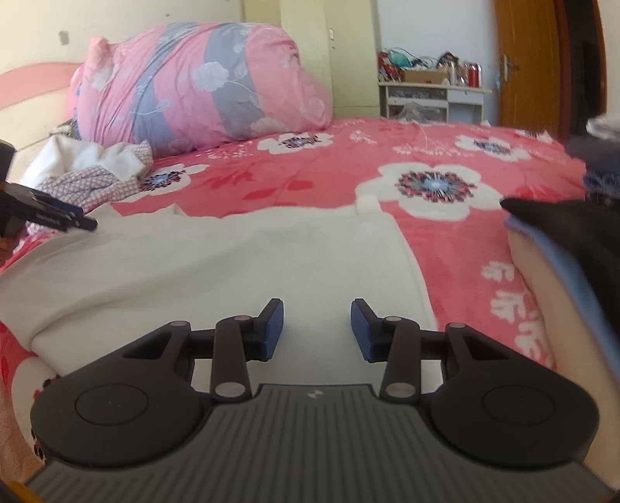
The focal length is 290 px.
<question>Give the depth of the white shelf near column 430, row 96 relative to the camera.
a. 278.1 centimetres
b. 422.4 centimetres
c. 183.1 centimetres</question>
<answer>c</answer>
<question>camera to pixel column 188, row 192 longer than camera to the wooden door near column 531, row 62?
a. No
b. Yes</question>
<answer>a</answer>
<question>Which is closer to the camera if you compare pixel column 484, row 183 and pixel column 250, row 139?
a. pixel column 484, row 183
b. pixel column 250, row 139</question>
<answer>a</answer>
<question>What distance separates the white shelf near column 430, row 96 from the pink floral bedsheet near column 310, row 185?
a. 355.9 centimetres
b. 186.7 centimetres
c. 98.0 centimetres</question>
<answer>b</answer>
